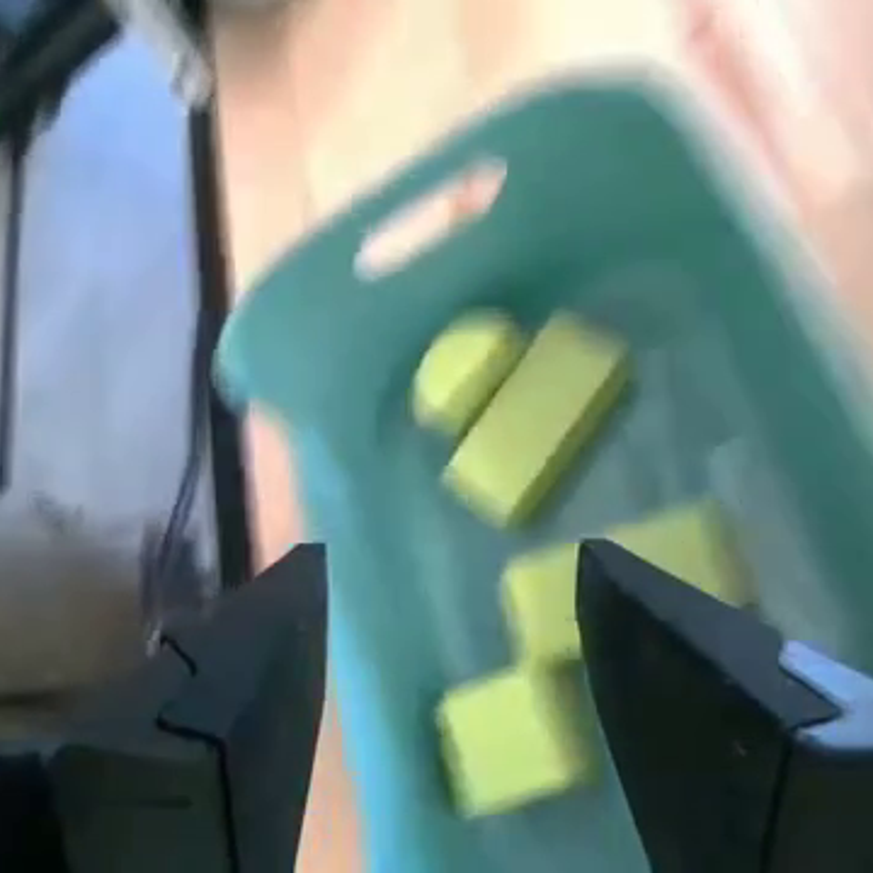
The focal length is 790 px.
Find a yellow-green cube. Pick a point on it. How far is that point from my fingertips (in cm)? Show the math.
Where the fingertips would meet: at (459, 574), depth ~ 10.9 cm
Yellow-green cube: at (512, 738), depth ~ 21.0 cm
Forward = object depth - fingertip depth = 21.0 - 10.9 = 10.1 cm
Right of the fingertips ~ 2.4 cm
Down from the fingertips ~ 6.1 cm
Distance = sqrt(forward**2 + right**2 + down**2) = sqrt(10.1**2 + 2.4**2 + 6.1**2) = 12.0 cm
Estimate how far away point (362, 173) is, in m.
0.34
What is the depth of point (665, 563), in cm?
20.7
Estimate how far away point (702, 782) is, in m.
0.07
